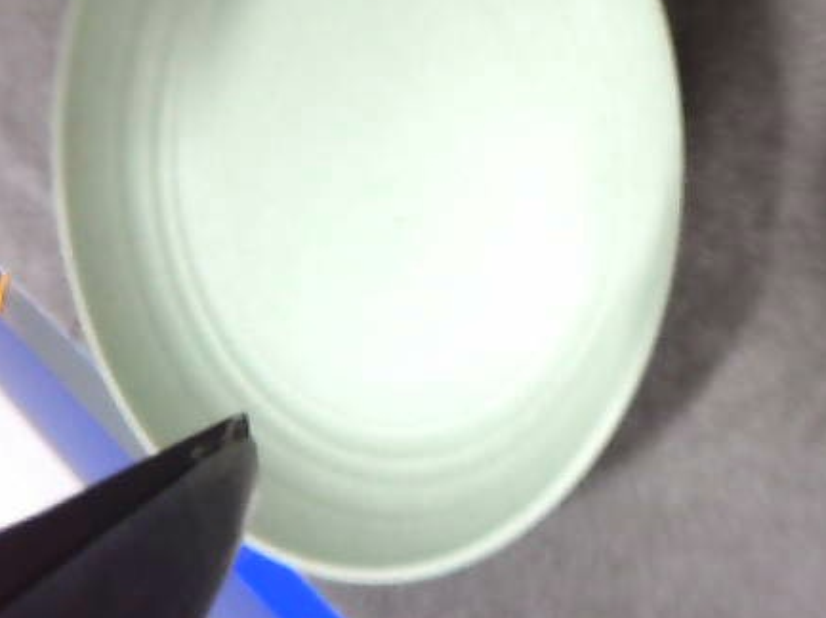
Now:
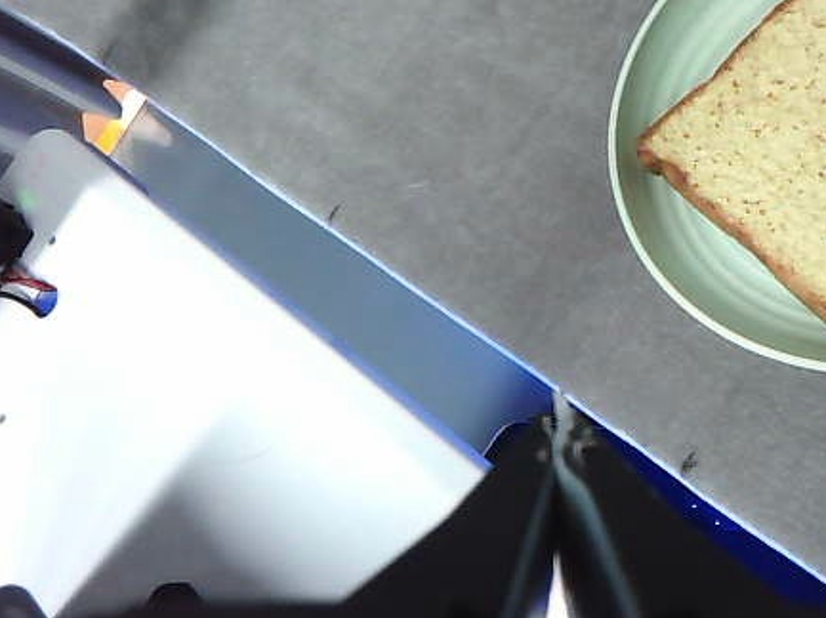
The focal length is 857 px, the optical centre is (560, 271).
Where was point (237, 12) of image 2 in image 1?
out of view
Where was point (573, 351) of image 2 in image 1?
[385, 600]
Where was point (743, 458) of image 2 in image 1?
out of view
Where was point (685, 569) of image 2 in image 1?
on the gripper
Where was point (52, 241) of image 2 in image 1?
out of view
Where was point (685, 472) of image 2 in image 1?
out of view
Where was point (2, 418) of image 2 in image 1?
out of view
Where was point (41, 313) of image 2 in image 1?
out of view
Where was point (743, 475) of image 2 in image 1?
out of view
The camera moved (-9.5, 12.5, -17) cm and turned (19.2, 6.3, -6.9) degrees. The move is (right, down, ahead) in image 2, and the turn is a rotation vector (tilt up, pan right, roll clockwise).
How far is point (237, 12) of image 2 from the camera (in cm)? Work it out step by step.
In image 1: out of view, so can't triangulate
Estimated depth ≈ 49.9 cm
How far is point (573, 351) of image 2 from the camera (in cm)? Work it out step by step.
In image 1: (385, 600)
Lens distortion: small
Without the rotation = (385, 600) rotated by (-19.2, -6.3, 6.9) degrees = (163, 977)
Shift in y = 977 - 351 = 626 px
Pixels from centre = 977 - 271 = 706 px
Depth = (focal length * move down - pixels from centre * move ahead) / shift = (857 * 12.5 - 706 * (-17)) / 626 = (10712.5 - (-12002)) / 626 = 22714.5 / 626 = 36.3 cm
